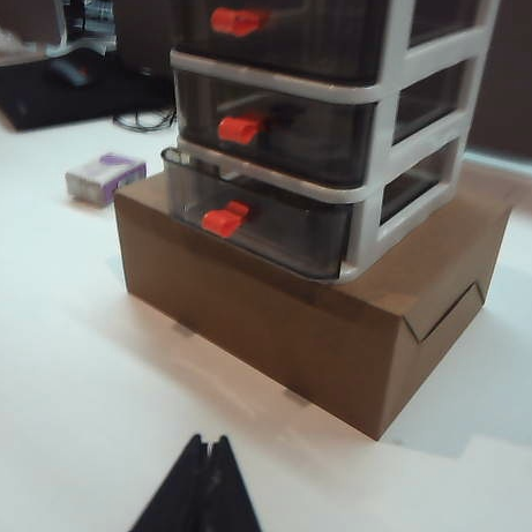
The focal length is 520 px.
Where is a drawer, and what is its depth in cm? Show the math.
Position in the image: (314, 140)
Opposite edges: (263, 165), (275, 92)
Size in the image = √((275 − 263)² + (165 − 92)²) = 74 px
True size ≈ 3.8 cm
Distance = focal length × true size ÷ size in the image = 520 × 3.8 ÷ 74 = 26.7 cm
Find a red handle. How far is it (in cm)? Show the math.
Position in the image: (239, 23)
Opposite edges: (210, 20), (264, 24)
Size in the image = √((264 − 210)² + (24 − 20)²) = 54 px
True size ≈ 2.5 cm
Distance = focal length × true size ÷ size in the image = 520 × 2.5 ÷ 54 = 24.1 cm
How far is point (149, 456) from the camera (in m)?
0.300
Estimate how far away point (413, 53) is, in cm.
25.4
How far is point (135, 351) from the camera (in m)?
0.374
